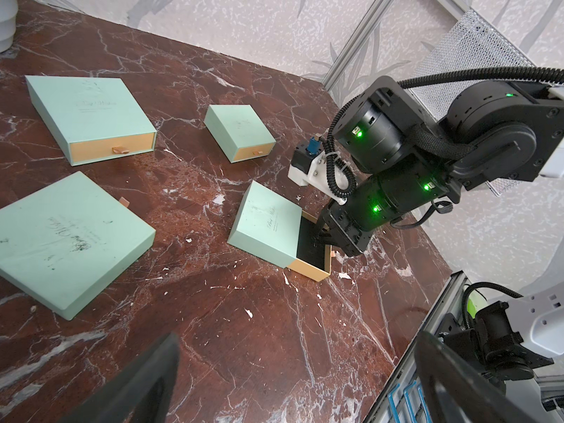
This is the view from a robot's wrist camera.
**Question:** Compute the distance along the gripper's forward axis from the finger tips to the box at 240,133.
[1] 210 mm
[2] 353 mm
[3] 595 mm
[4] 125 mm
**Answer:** [2] 353 mm

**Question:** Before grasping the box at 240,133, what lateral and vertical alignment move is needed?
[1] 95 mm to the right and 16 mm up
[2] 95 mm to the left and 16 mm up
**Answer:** [2] 95 mm to the left and 16 mm up

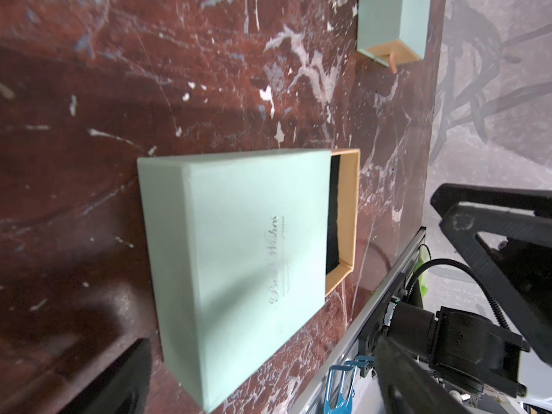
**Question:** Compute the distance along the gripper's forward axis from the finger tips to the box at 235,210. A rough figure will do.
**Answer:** 19 mm

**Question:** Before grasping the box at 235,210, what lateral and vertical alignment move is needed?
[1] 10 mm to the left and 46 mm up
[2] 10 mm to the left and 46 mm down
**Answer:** [1] 10 mm to the left and 46 mm up

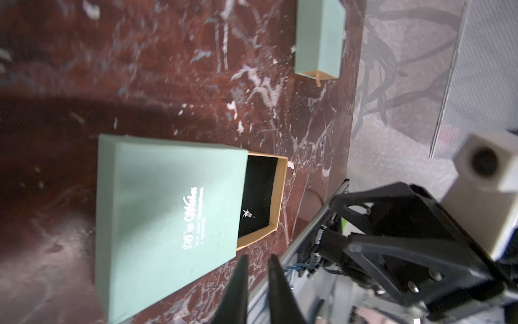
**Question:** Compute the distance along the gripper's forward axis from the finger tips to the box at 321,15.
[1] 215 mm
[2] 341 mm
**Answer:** [1] 215 mm

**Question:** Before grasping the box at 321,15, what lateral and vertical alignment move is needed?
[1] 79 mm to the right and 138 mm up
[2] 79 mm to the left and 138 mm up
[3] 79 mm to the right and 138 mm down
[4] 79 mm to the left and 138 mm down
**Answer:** [1] 79 mm to the right and 138 mm up

